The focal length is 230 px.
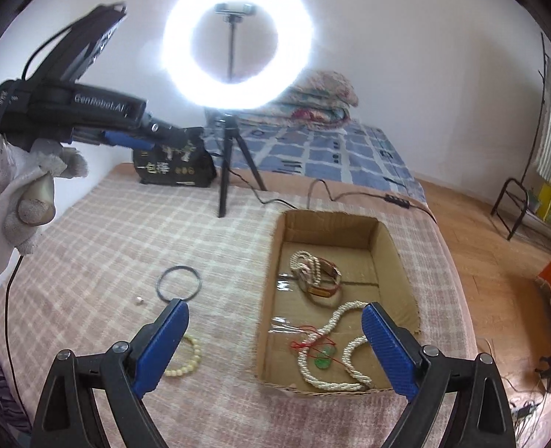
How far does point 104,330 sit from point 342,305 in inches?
13.34

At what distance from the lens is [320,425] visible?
0.162m

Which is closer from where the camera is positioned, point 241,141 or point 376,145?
point 241,141

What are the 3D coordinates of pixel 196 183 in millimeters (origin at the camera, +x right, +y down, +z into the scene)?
(-193, -101, 529)

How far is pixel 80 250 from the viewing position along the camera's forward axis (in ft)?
1.112

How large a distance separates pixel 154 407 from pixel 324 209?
45.1cm

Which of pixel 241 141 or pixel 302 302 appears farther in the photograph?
pixel 241 141

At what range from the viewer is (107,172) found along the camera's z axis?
599 millimetres

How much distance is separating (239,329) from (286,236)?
0.174 meters

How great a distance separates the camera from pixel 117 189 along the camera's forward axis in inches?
20.96

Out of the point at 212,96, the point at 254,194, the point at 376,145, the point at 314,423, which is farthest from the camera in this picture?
the point at 376,145

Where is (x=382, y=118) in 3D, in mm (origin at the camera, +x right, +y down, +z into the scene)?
(743, -740, 1335)

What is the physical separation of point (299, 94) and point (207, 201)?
80.1 cm

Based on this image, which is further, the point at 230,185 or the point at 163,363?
the point at 230,185

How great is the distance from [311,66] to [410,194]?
3.882 feet

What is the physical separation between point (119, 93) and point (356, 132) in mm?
1273

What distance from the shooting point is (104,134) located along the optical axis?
0.165 m

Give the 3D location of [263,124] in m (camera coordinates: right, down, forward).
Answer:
(-0.062, -0.514, 1.098)

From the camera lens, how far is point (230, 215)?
1.443 feet

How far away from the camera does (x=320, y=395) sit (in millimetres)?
145

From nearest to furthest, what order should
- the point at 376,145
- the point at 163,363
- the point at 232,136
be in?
the point at 163,363
the point at 232,136
the point at 376,145

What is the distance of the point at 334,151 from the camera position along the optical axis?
0.823 m

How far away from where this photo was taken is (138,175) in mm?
600
